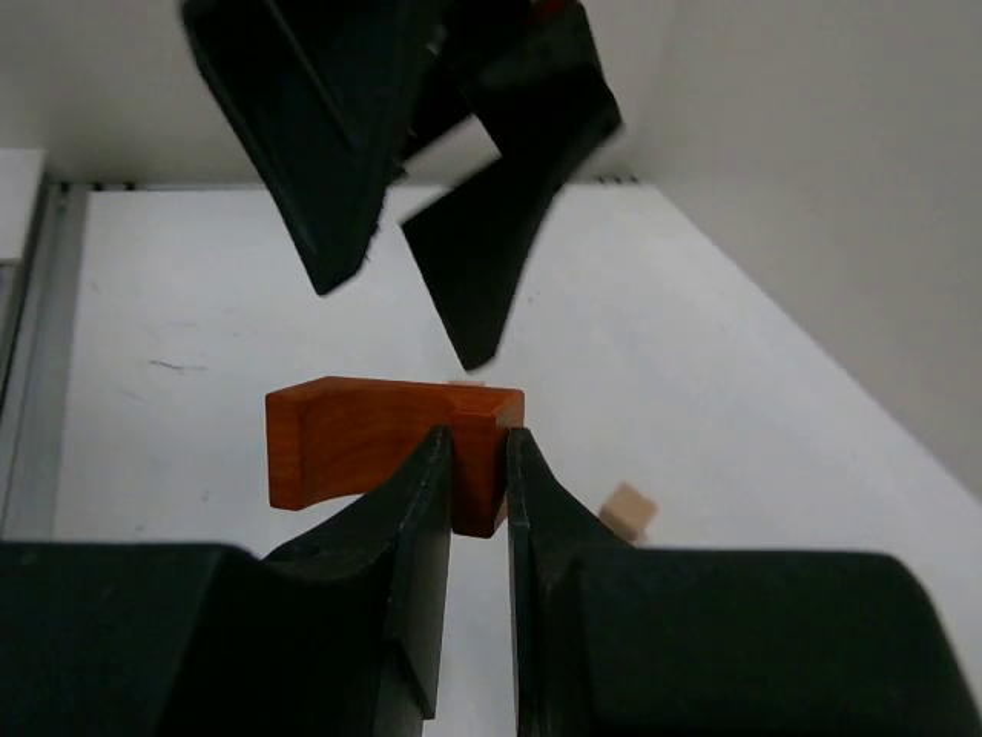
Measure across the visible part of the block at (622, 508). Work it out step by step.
Real size: about 3.0 cm
Opposite edges: (609, 498), (646, 526)
Apparent size = sqrt((646 - 609)^2 + (526 - 498)^2) = 46 px
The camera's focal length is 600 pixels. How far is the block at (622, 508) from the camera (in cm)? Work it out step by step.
Distance = focal length * real size / apparent size = 600 * 3.0 / 46 = 39.1 cm
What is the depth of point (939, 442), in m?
0.559
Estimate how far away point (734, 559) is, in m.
0.034
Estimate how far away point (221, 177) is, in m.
0.708
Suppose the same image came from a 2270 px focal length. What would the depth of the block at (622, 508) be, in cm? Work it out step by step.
Distance = focal length * real size / apparent size = 2270 * 3.0 / 46 = 148.0 cm
